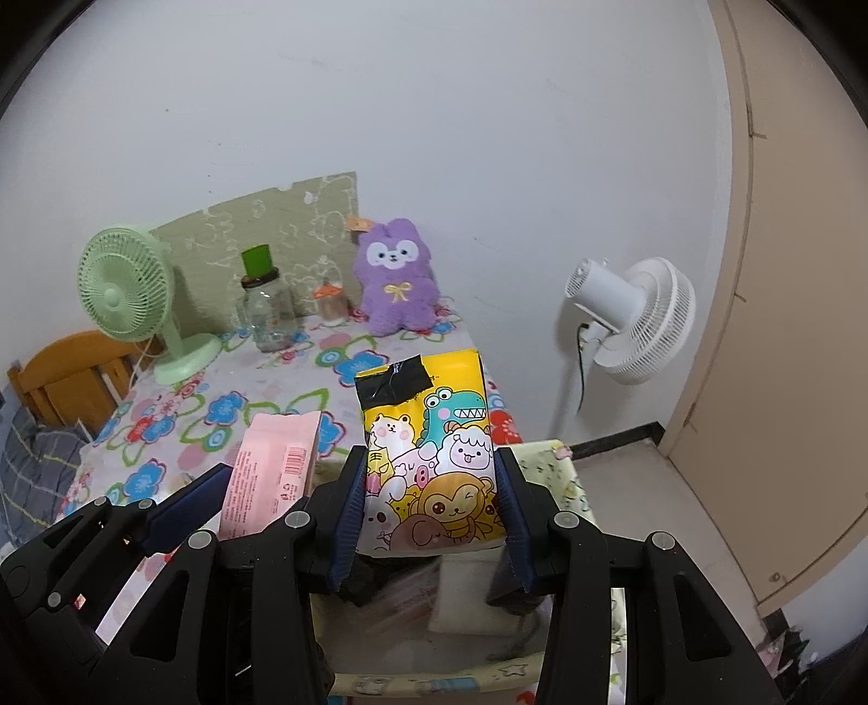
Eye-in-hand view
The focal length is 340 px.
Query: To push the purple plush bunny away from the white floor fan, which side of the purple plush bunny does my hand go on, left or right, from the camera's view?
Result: right
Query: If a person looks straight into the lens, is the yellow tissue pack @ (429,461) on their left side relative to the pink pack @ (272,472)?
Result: yes
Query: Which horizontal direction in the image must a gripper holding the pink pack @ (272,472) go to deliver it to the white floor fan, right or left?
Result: right
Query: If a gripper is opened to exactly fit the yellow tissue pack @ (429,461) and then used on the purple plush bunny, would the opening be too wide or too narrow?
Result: too narrow
